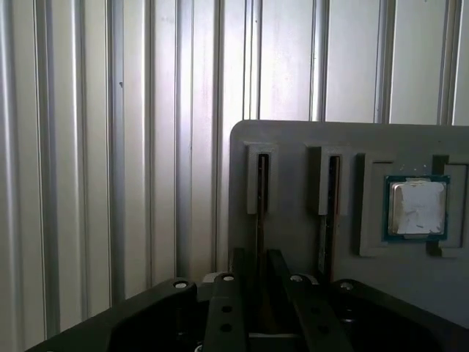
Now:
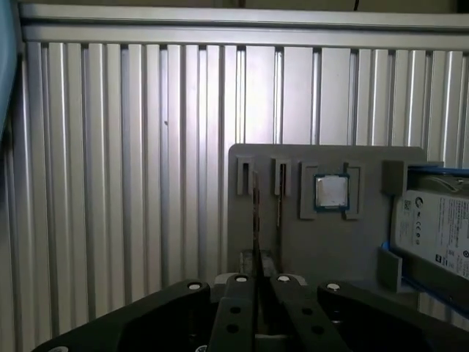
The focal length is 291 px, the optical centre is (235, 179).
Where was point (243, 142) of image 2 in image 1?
[256, 118]
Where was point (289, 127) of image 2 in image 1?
[335, 95]
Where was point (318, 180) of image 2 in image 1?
[394, 186]
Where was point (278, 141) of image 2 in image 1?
[316, 118]
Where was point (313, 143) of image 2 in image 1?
[377, 121]
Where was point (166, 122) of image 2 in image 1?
[121, 80]
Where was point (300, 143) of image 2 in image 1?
[357, 121]
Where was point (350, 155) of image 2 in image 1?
[446, 142]
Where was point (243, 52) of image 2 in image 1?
out of view
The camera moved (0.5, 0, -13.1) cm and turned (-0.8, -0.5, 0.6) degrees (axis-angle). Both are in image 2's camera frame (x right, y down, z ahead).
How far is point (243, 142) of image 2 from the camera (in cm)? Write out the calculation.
Match in image 1: (256, 118)
Lens distortion: small
Corrected for the turn = (256, 118) rotated by (0.8, 0.5, -0.6) degrees = (258, 113)
Parallax in y = 113 - 142 = -29 px
Pixels from centre = 113 - 179 = -66 px
Depth = (focal length * move down - pixels from centre * move ahead) / parallax = (291 * 0 - (-66) * (-13.1)) / (-29) = (0 - 864.6) / (-29) = -864.6 / (-29) = 29.8 cm
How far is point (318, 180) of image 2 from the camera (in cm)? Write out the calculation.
Match in image 1: (394, 186)
Lens distortion: small
Corrected for the turn = (394, 186) rotated by (0.8, 0.5, -0.6) degrees = (397, 180)
Parallax in x = 397 - 318 = 79 px
Pixels from centre = 397 - 235 = 162 px
Depth = (focal length * move right - pixels from centre * move ahead) / parallax = (291 * 0.5 - 162 * (-13.1)) / 79 = (145.5 - (-2122.2)) / 79 = 2267.7 / 79 = 28.7 cm
